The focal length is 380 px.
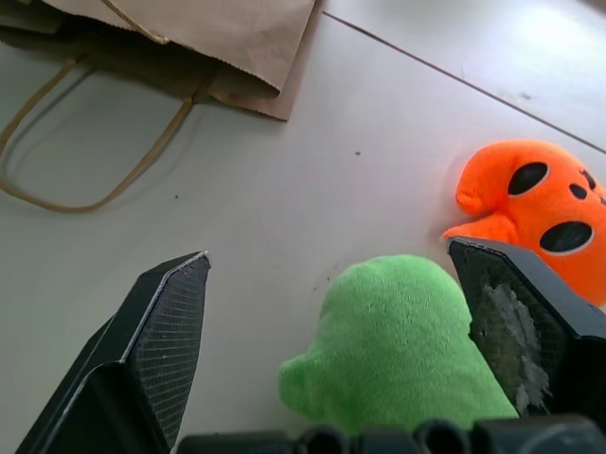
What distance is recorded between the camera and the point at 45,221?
182 mm

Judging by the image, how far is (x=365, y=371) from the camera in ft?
0.403

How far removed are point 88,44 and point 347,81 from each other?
0.164m

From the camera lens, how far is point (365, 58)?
26.6cm

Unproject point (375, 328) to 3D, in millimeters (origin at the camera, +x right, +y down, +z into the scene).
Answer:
(26, 35, 128)

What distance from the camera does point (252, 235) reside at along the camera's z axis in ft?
0.637

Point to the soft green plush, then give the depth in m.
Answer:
(399, 340), 0.124 m

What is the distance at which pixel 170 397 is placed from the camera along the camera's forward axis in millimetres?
72

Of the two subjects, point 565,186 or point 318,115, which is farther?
point 318,115

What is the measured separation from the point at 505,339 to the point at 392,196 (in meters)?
0.146

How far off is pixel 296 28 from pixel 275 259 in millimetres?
142

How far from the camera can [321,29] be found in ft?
0.897

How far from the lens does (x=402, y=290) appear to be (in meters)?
0.133

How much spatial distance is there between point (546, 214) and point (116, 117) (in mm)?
229

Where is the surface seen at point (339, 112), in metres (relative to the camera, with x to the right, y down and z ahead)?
(0.026, -0.073, 0.238)

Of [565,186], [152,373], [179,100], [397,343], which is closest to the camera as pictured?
[152,373]

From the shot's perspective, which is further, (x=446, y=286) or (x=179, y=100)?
(x=179, y=100)

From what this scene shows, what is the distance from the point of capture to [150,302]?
72mm
